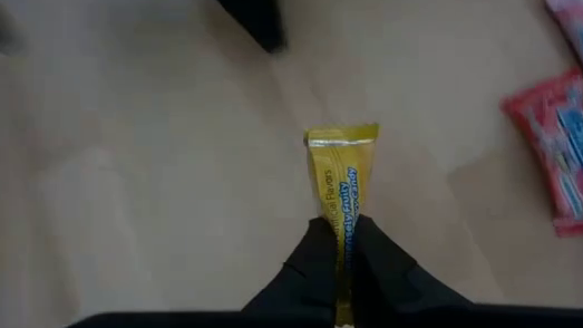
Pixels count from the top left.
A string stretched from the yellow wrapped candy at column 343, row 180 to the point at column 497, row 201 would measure 8.6 cm.
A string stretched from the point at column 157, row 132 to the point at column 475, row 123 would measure 14.6 cm.
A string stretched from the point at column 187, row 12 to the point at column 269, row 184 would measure 9.7 cm.
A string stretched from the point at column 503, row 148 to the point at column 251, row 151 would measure 10.8 cm.
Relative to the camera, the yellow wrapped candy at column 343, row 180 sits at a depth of 9.8 cm.
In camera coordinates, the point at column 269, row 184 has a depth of 16.5 cm.
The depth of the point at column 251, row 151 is 16.9 cm.
